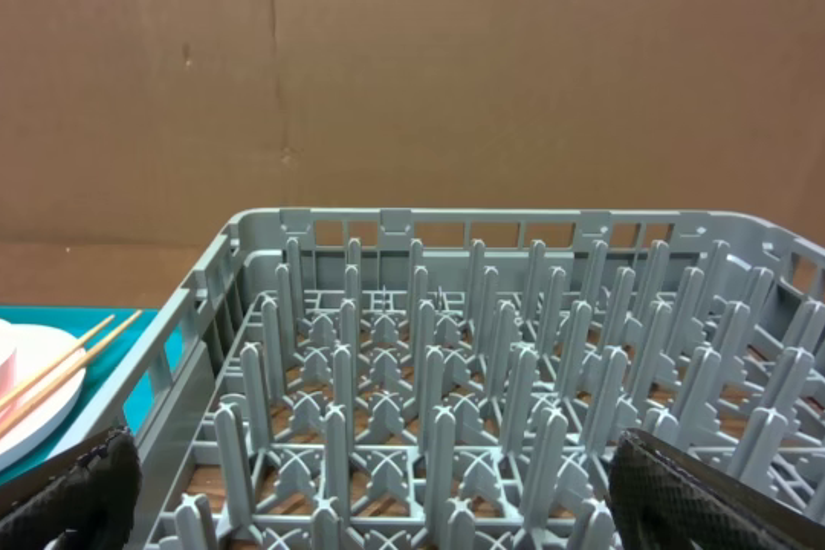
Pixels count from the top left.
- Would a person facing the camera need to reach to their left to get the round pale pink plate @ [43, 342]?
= no
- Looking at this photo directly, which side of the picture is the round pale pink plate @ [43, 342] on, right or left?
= left
